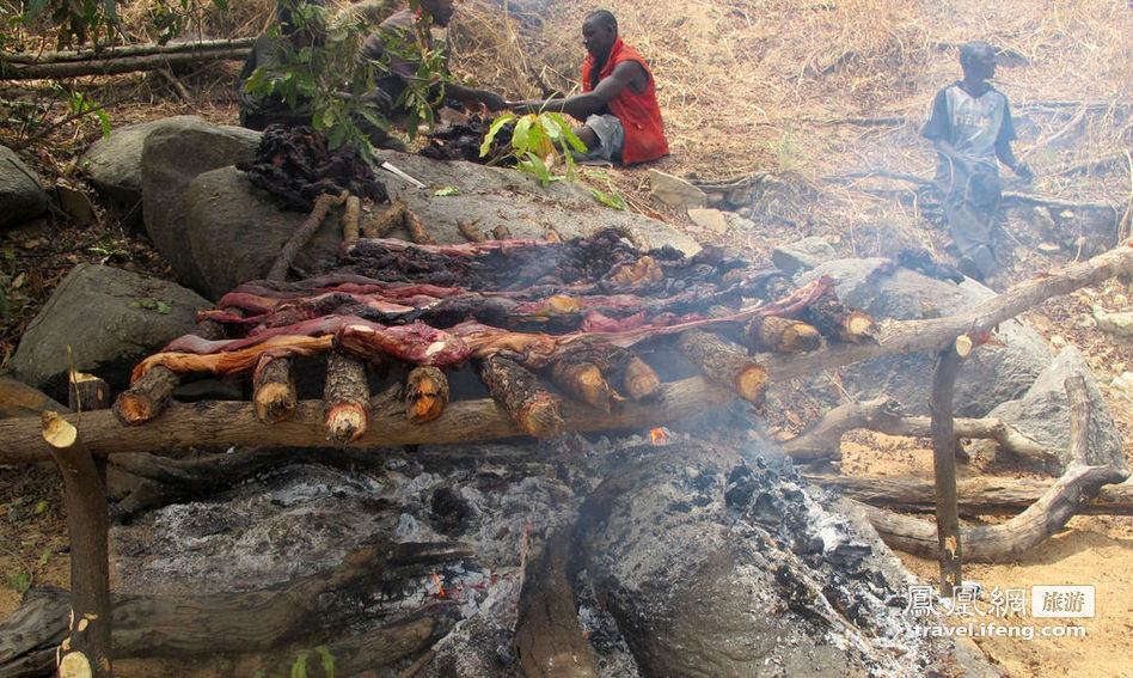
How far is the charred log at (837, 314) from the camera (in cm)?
275.2
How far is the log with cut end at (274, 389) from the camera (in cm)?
205.5
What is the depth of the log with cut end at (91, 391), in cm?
225.4
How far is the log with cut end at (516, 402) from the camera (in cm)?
206.8
